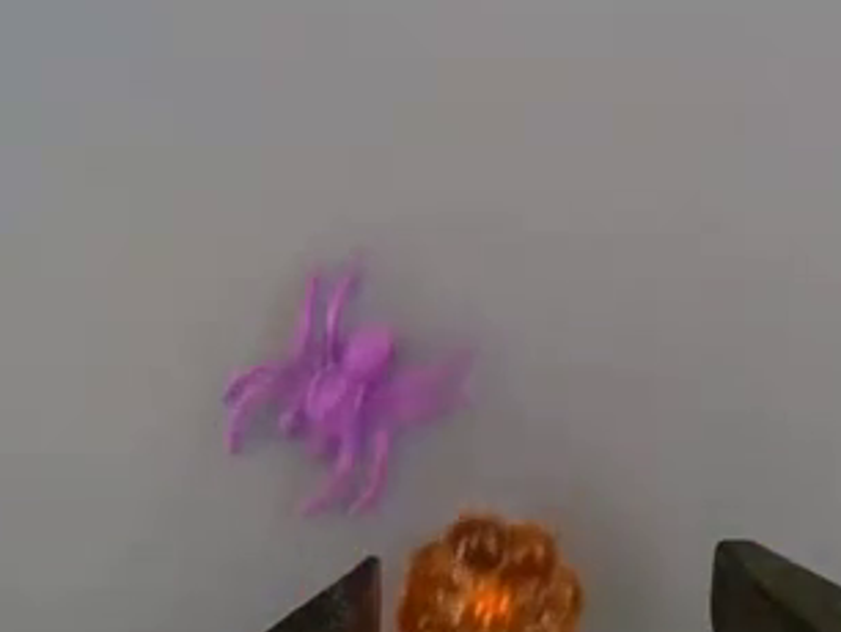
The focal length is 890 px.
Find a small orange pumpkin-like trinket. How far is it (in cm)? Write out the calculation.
Position in the image: (496, 594)
Opposite edges: (405, 593), (575, 625)
Apparent size = √((575 - 405)² + (625 - 593)²) = 173 px
True size ≈ 2.1 cm
Distance = focal length × true size / apparent size = 890 × 2.1 / 173 = 10.8 cm
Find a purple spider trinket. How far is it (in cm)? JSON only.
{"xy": [342, 391], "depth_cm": 11.7}
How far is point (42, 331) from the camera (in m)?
0.12
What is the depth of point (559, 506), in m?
0.12
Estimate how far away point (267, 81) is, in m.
0.12
